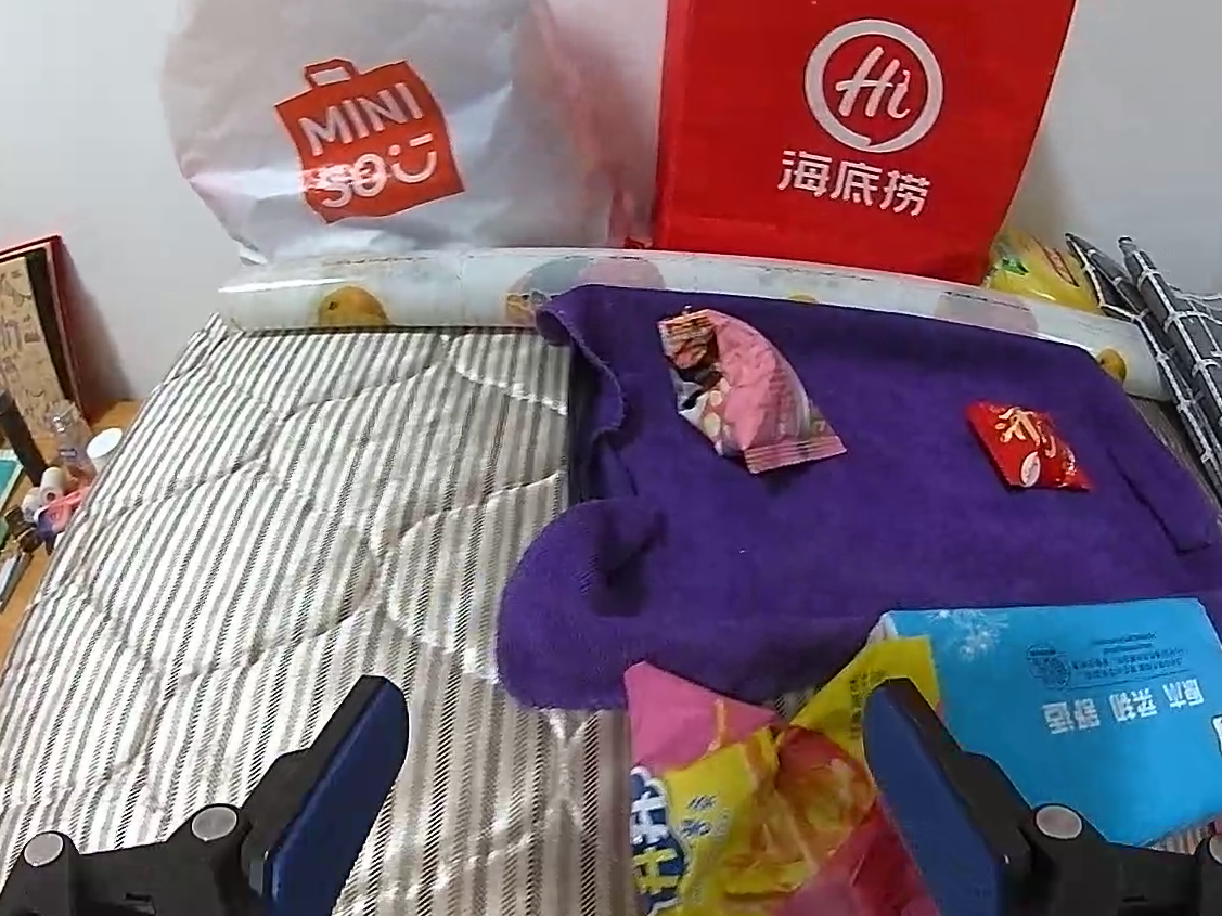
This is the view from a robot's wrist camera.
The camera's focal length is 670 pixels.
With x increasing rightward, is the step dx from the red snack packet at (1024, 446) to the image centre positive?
No
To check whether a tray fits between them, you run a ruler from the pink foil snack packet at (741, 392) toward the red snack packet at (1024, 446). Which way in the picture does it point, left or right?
Right
